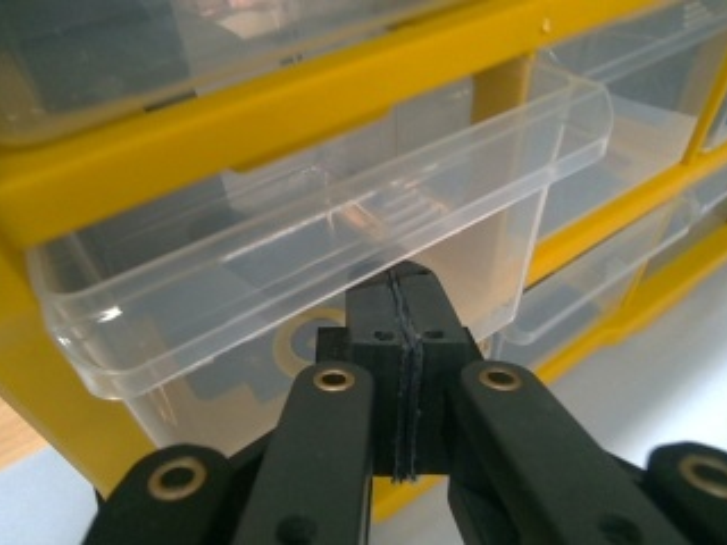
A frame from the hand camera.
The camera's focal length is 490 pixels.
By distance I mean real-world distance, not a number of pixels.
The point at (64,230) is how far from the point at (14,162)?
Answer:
1.2 centimetres.
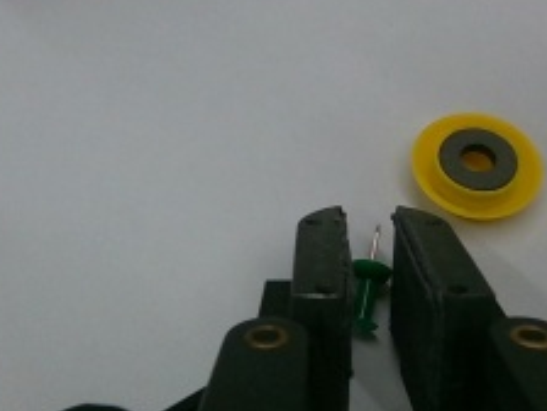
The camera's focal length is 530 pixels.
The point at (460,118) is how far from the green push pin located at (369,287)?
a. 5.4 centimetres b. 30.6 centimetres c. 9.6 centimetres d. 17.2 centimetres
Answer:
a
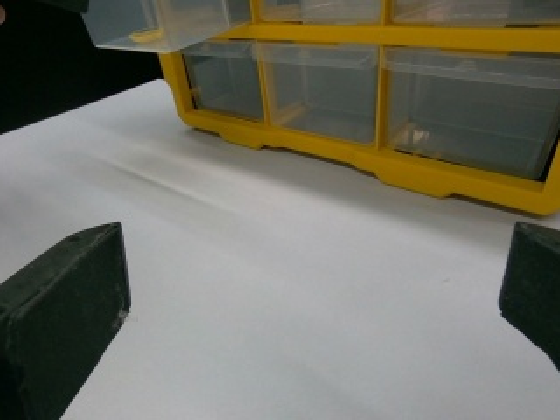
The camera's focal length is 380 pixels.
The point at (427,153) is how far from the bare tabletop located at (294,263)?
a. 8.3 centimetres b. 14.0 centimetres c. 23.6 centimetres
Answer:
b
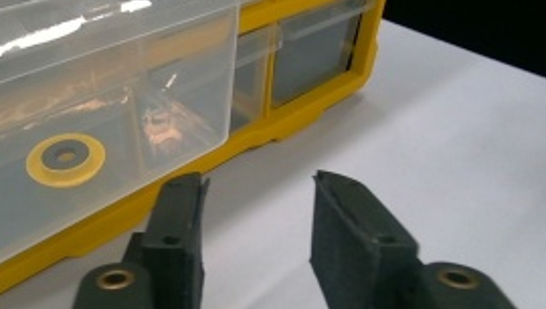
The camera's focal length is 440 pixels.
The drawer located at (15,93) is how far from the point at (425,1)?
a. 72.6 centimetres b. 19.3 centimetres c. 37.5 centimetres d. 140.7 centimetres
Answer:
a
